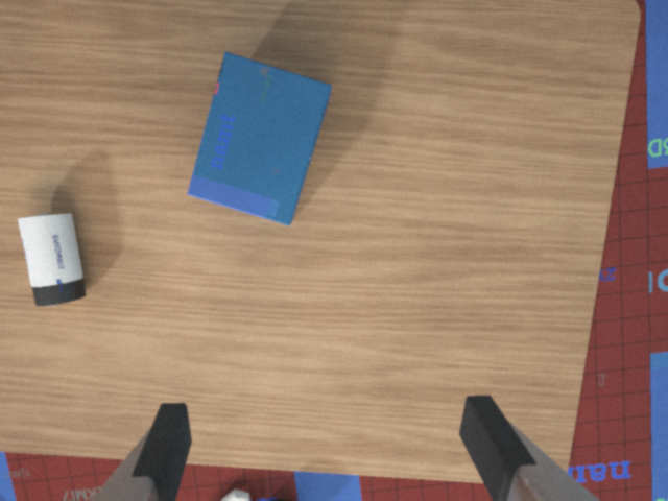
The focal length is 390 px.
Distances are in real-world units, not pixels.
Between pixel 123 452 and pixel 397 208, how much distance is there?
236 millimetres

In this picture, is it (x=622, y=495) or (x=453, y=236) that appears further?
(x=622, y=495)

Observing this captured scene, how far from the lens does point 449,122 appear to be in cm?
23.2

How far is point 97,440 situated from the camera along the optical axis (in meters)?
0.241

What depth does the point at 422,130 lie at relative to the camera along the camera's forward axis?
0.231 meters

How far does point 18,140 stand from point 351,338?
0.764ft

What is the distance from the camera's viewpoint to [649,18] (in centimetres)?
23.5

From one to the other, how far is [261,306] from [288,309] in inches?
0.67

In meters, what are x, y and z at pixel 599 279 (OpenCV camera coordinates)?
(0.161, 0.018, 0.253)

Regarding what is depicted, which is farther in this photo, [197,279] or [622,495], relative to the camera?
[622,495]

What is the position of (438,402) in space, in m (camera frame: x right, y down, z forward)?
(0.066, 0.097, 0.254)

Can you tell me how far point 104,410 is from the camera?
23.9 cm

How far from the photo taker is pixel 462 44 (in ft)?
0.744

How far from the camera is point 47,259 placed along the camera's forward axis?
0.657 ft

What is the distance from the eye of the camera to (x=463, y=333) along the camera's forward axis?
24.9 cm

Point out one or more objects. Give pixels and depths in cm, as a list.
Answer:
- box (259, 139): 18.8 cm
- battery (52, 258): 20.1 cm

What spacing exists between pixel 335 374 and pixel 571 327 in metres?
0.148
